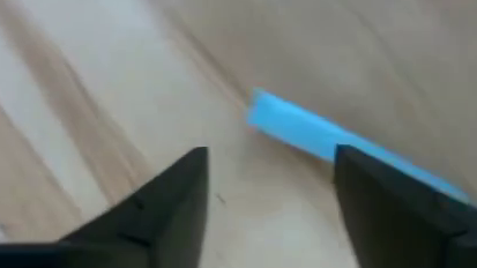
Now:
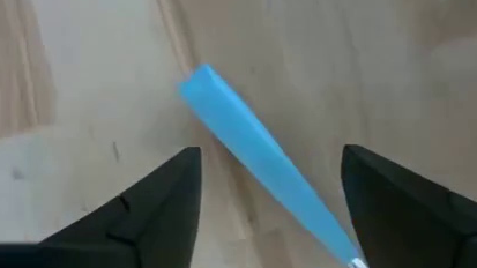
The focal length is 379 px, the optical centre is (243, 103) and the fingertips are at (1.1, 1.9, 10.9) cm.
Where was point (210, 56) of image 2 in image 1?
[256, 86]
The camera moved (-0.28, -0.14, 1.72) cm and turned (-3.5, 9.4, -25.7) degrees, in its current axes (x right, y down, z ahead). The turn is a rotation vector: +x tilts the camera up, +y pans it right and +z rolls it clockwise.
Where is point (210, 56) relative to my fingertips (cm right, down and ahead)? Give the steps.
Same point in image 1: (256, 86)
Lens distortion: small
Without the rotation = (256, 86) rotated by (3.5, -9.4, 25.7) degrees = (207, 57)
Shift in x = 207 − 210 = -3 px, too small to triangulate
Depth by eye ≈ 14.6 cm
Right of the camera = (x − centre x) × depth ÷ focal length = (210 − 243) × 14.6 ÷ 379 = -1.3 cm
Down from the camera = (y − centre y) × depth ÷ focal length = (56 − 103) × 14.6 ÷ 379 = -1.8 cm
From the fingertips = (right, down, depth) − fingertips = (-1.3, -1.8, 14.6) − (1.1, 1.9, 10.9) = (-2.4, -3.7, 3.7) cm
Between the fingers? no
